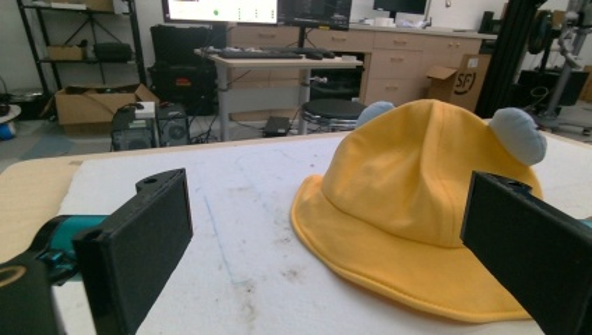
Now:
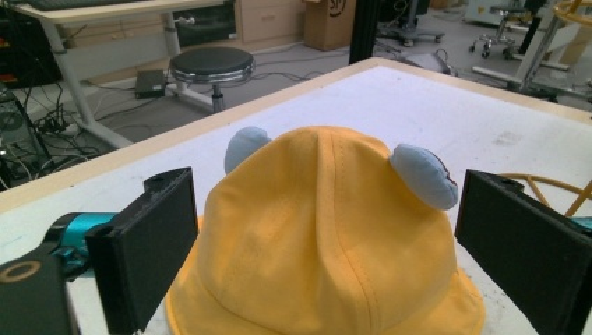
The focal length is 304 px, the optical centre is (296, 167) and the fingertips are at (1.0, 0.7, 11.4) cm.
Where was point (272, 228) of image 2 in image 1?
[386, 163]
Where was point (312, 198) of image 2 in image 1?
[419, 147]
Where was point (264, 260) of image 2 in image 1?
[376, 179]
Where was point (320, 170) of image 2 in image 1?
[430, 123]
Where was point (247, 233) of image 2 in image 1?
[365, 165]
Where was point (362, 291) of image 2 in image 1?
[450, 203]
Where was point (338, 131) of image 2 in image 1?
[449, 104]
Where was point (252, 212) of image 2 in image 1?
[371, 156]
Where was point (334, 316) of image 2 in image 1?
[423, 216]
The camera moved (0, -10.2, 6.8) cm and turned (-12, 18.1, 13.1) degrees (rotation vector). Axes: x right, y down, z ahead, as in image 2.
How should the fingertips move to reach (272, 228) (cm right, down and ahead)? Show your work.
In image 1: (386, 163)
Lens distortion: small
Without the rotation = (386, 163) rotated by (12, -18.1, -13.1) degrees = (279, 90)
Disparity in y = 90 - 228 = -138 px
Pixels from centre = 90 - 167 = -77 px
Depth = (focal length · move down - pixels from centre · move ahead) / disparity = (304 · (-10.2) - (-77) · 6.8) / (-138) = (-3100.8 - (-523.6)) / (-138) = -2577.2 / (-138) = 18.7 cm
Right of the camera = (x - centre x) · depth / focal length = (272 - 296) · 18.7 / 304 = -1.5 cm
Down from the camera = (y - centre y) · depth / focal length = (228 - 167) · 18.7 / 304 = 3.8 cm
Offset = (right, down, depth) - fingertips = (-1.5, 3.8, 18.7) - (1.0, 0.7, 11.4) = (-2.5, 3.1, 7.3) cm
If I closed now, would that point be between the fingertips? no
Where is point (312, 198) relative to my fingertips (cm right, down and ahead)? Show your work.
In image 1: (419, 147)
Lens distortion: small
Without the rotation = (419, 147) rotated by (12, -18.1, -13.1) degrees = (306, 69)
Disparity in y = 69 - 198 = -129 px
Pixels from centre = 69 - 167 = -98 px
Depth = (focal length · move down - pixels from centre · move ahead) / disparity = (304 · (-10.2) - (-98) · 6.8) / (-129) = (-3100.8 - (-666.4)) / (-129) = -2434.4 / (-129) = 18.9 cm
Right of the camera = (x - centre x) · depth / focal length = (312 - 296) · 18.9 / 304 = 1.0 cm
Down from the camera = (y - centre y) · depth / focal length = (198 - 167) · 18.9 / 304 = 1.9 cm
Offset = (right, down, depth) - fingertips = (1.0, 1.9, 18.9) - (1.0, 0.7, 11.4) = (0.0, 1.2, 7.5) cm
If I closed now, would that point be between the fingertips? no
